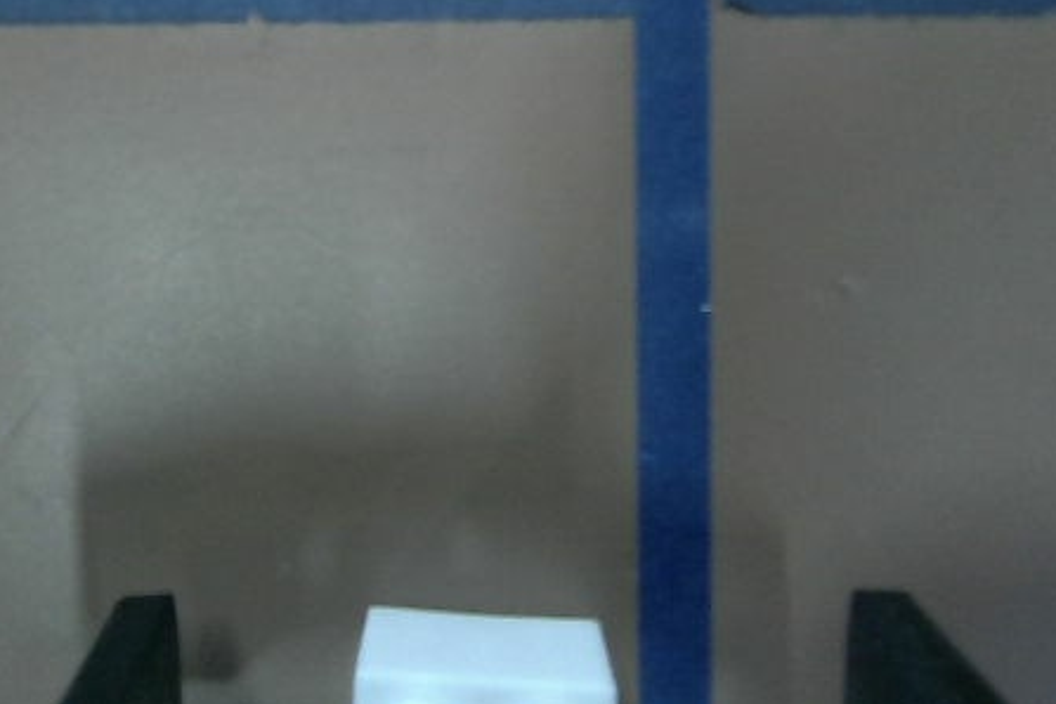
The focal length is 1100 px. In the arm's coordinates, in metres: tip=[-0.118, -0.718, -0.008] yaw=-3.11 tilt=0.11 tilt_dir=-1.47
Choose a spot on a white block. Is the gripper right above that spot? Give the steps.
White block: pixel (461, 693)
Spot straight below the gripper: (518, 605)
Offset right in the image: about -0.008 m
Offset up in the image: about -0.003 m
Image right, in the arm's axes = (cos(yaw), sin(yaw)) = (cos(-3.11), sin(-3.11)) = (-1.000, -0.032)
Image up, in the arm's axes = (-sin(yaw), cos(yaw)) = (0.032, -1.000)
Move = offset right * image right + offset up * image up = -0.008 * (-1.000, -0.032) + (-0.003) * (0.032, -1.000) = (0.008, 0.003) m
Target = tip + move = (-0.118, -0.718) + (0.008, 0.003) = (-0.110, -0.715) m
Length of the move = sqrt(0.008^2 + 0.003^2) = 0.009 m
Lined up (within 0.02 m)? 0.009 < 0.02, so yes
